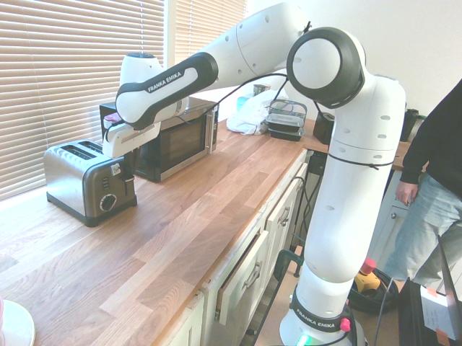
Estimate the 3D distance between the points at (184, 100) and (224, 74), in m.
0.19
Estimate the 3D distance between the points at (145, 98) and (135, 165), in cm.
32.4
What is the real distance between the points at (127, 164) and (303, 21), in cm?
60.5
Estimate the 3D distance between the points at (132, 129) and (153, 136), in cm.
11.5
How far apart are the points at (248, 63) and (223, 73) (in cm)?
5.2
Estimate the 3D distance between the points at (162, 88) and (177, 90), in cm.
3.1
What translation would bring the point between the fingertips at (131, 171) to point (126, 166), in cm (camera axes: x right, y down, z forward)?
-0.5, -1.7, -2.2
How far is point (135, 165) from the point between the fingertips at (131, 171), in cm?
3.0
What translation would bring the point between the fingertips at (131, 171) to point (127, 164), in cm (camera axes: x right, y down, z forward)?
-0.1, -2.1, -2.8
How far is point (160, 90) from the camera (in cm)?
56.1
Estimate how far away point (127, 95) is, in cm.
58.7
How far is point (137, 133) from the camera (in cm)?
78.4
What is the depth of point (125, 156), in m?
0.82
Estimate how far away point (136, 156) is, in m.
0.84
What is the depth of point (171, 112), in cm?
66.6
